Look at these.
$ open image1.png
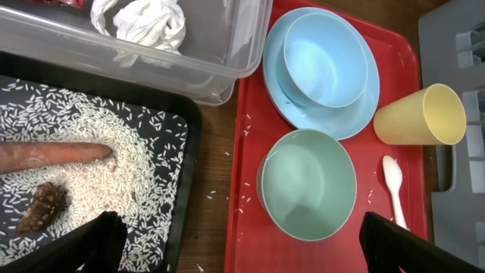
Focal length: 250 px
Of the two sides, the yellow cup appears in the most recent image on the right.
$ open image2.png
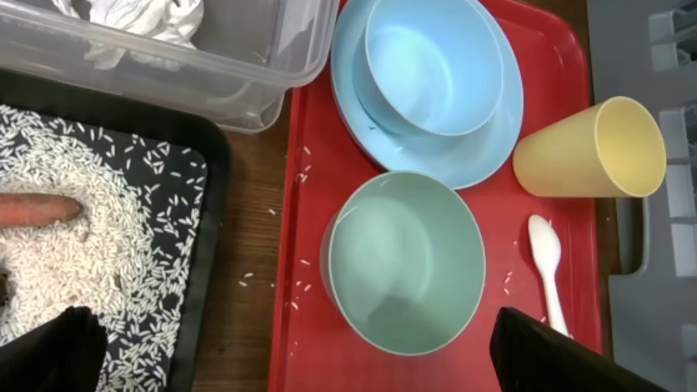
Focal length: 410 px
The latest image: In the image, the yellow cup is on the right.
